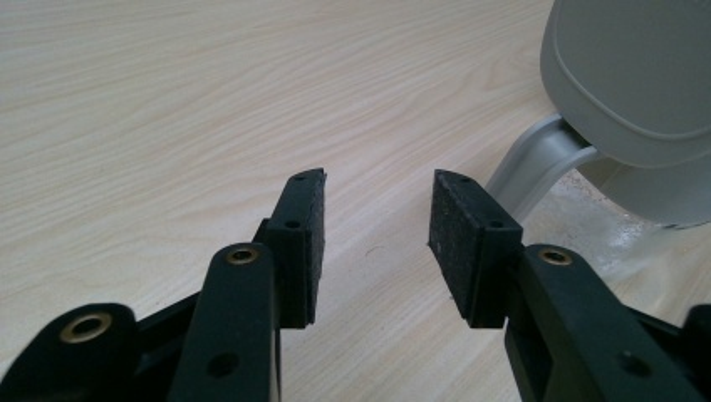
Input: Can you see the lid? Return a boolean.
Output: true
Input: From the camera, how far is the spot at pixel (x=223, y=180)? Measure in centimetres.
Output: 22.0 centimetres
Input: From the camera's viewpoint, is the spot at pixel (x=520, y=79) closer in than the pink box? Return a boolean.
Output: no pink box in this image
